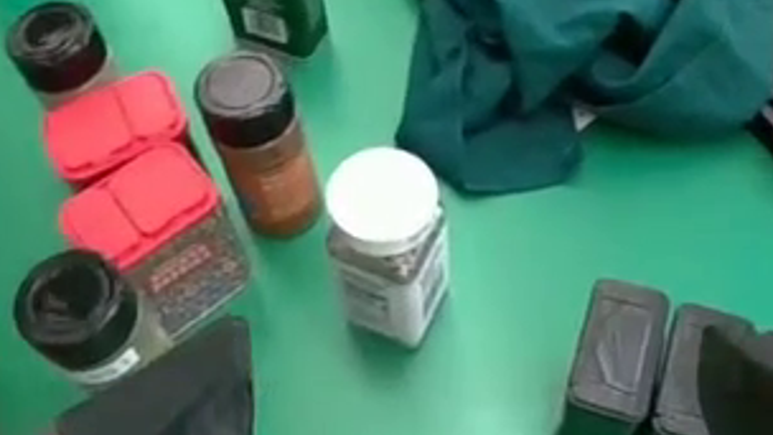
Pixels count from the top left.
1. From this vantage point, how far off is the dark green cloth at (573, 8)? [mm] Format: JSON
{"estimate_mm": 444}
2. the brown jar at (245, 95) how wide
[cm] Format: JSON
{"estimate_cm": 4.2}
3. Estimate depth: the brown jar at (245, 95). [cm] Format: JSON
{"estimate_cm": 37.2}
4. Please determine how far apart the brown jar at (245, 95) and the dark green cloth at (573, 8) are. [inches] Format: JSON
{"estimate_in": 7.4}
